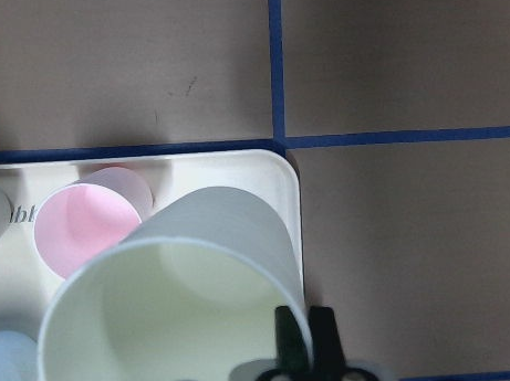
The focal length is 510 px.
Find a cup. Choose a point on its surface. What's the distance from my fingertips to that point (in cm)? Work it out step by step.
Where the fingertips would meet: pixel (311, 337), depth ~ 16.0 cm
Cup: pixel (90, 214), depth ~ 41.1 cm
Ahead = object depth - fingertip depth = 41.1 - 16.0 = 25.1 cm
Right of the fingertips ~ -15.8 cm
Down from the fingertips ~ -0.8 cm
Total distance = sqrt(ahead**2 + right**2 + down**2) = sqrt(25.1**2 + (-15.8)**2 + (-0.8)**2) = 29.7 cm
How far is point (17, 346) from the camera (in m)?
0.433
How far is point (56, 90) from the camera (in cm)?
40.6
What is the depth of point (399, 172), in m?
0.435
